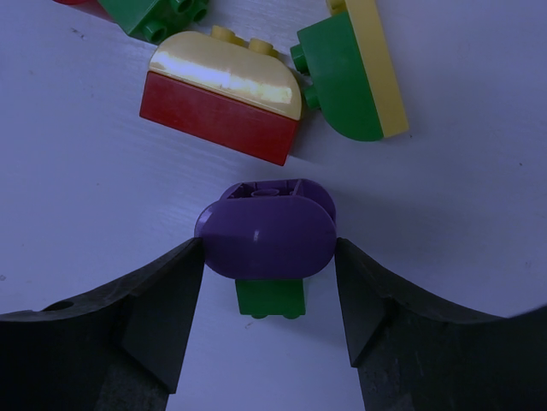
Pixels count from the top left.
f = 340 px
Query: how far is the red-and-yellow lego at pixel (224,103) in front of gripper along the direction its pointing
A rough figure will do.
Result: 1 inch.
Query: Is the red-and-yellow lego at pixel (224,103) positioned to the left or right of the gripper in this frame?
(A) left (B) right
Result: A
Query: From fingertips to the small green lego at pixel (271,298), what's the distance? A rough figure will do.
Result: 1 inch.
